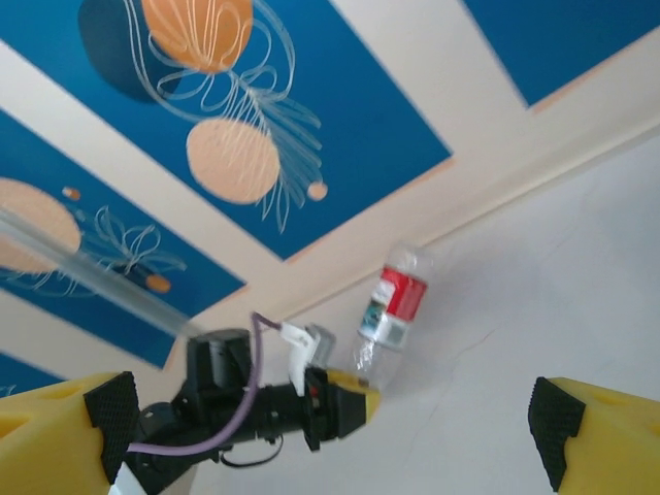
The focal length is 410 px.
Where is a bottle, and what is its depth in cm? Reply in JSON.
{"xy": [406, 273], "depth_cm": 48.3}
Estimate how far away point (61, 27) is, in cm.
58.6
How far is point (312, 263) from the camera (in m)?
0.871
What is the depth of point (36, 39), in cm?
60.2
